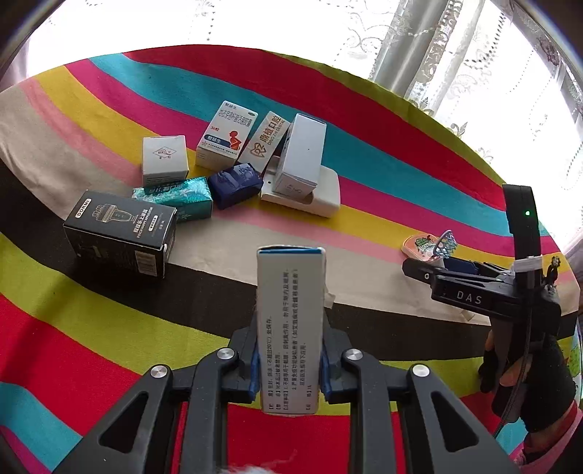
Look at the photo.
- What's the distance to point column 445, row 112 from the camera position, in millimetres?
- ~261 mm.
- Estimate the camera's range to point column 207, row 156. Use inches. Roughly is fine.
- ~8 in.
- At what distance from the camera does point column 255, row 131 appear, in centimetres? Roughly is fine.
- ~24 cm.
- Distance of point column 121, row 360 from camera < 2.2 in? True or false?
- False.
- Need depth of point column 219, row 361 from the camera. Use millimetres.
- ~73 mm.
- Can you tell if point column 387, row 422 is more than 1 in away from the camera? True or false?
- True.
